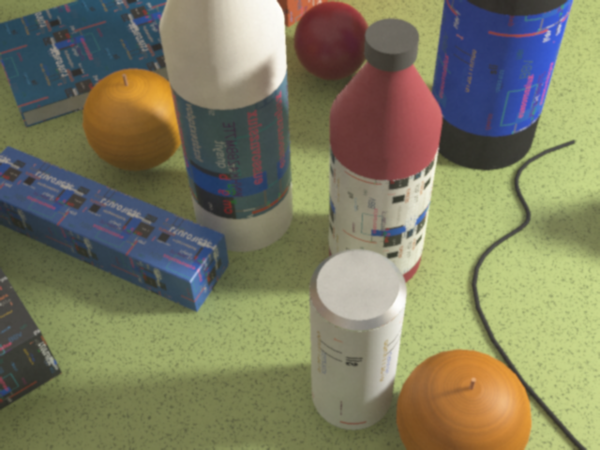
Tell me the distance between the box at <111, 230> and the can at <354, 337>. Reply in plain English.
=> approx 0.232 meters
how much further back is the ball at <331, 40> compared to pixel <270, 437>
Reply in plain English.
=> By about 0.151 meters.
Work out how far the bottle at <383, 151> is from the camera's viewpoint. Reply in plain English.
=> Approximately 0.504 meters.
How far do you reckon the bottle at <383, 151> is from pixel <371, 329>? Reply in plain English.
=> About 0.112 meters.
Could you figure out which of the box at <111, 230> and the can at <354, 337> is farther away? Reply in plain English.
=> It's the box.
